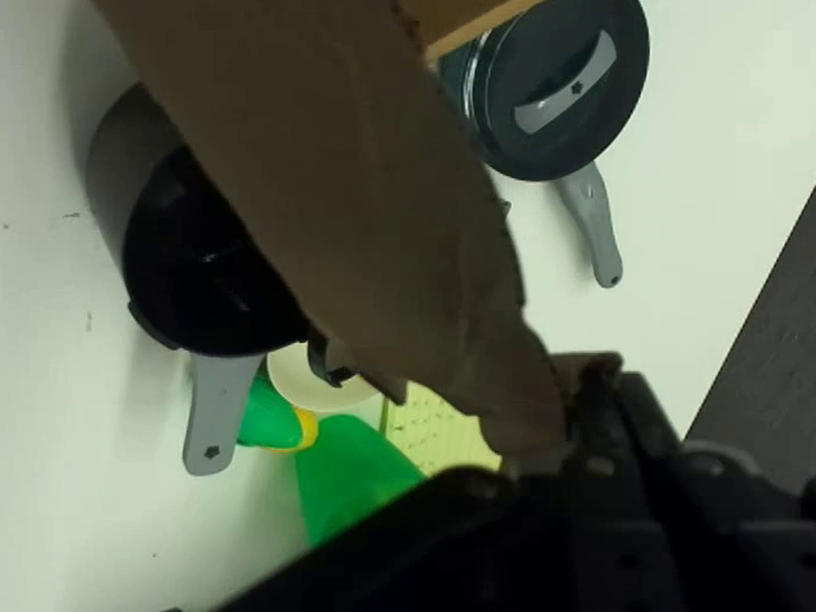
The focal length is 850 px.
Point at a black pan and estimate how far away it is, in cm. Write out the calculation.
Position in the image: (211, 303)
Edge pixels: (135, 87), (247, 395)
Span in the image = sqrt((247 - 135)**2 + (395 - 87)**2) = 328 px
Actual span ~ 14.1 cm
Depth = focal length * actual span / span in the image = 850 * 14.1 / 328 = 36.5 cm
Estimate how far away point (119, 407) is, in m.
0.46
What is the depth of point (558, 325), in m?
0.57
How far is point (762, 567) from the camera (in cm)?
9.7
